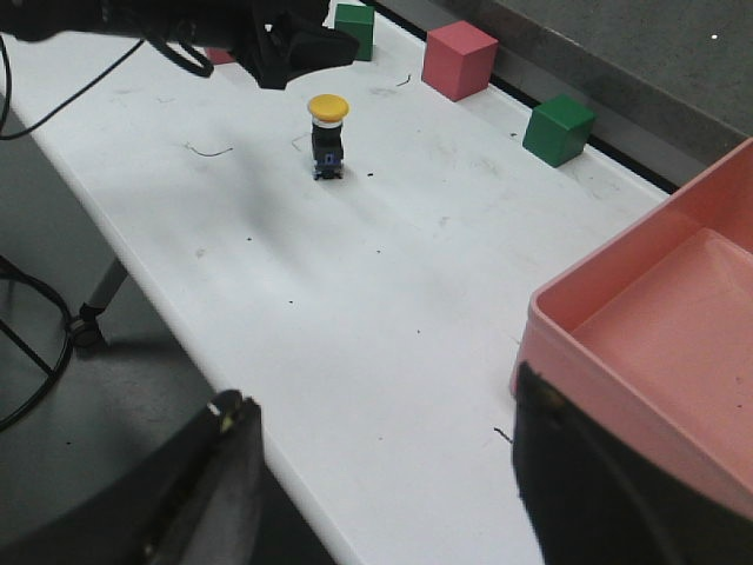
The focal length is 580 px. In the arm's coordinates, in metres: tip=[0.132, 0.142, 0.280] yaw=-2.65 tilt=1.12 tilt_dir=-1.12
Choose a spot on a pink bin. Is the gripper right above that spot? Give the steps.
Pink bin: pixel (639, 334)
Going straight down, the gripper lands: below the picture
Gap right in the picture ≈ 0.237 m
Gap up in the picture ≈ 0.234 m
Picture right, in the arm's axes = (cos(yaw), sin(yaw)) = (cos(-2.65), sin(-2.65)) = (-0.882, -0.472)
Picture up, in the arm's axes = (-sin(yaw), cos(yaw)) = (0.472, -0.882)
Move = gap right × picture right + gap up × picture up = 0.237 × (-0.882, -0.472) + 0.234 × (0.472, -0.882) = (-0.099, -0.318) m
Target = tip + move = (0.132, 0.142) + (-0.099, -0.318) = (0.033, -0.176) m
Distance to move = √((-0.099)² + (-0.318)²) = 0.333 m
Lined up (within 0.02 m)? 0.333 ≥ 0.02, so no
